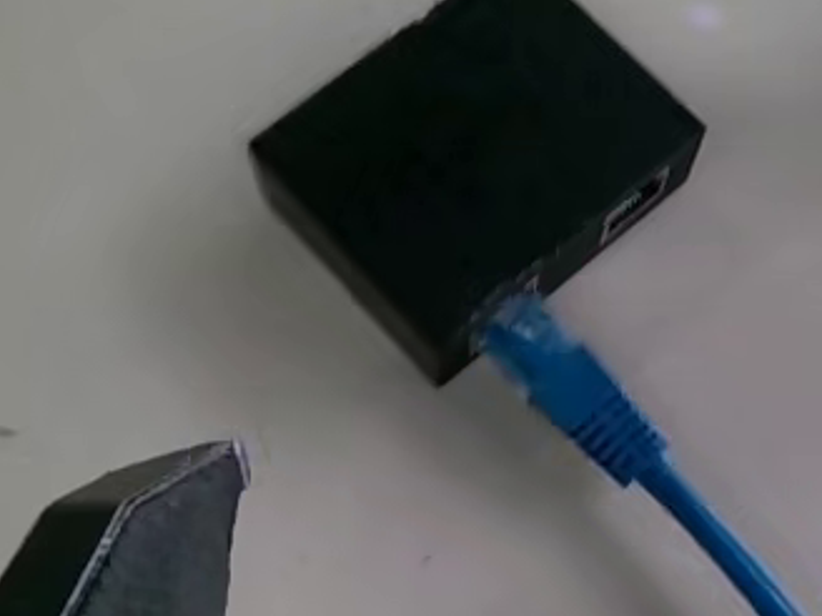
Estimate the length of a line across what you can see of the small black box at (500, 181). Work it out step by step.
Physical size ≈ 4.7 cm
Endpoints: (384, 43), (575, 269)
Size in pixels = sqrt((575 - 384)^2 + (269 - 43)^2) = 296 px
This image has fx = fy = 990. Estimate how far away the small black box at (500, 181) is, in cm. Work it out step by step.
Depth = focal length * physical size / size in pixels = 990 * 4.7 / 296 = 15.7 cm
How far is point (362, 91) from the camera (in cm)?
15.5
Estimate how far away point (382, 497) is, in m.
0.15
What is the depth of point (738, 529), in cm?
15.3
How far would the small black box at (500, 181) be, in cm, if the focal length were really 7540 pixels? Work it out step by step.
Depth = focal length * physical size / size in pixels = 7540 * 4.7 / 296 = 119.7 cm
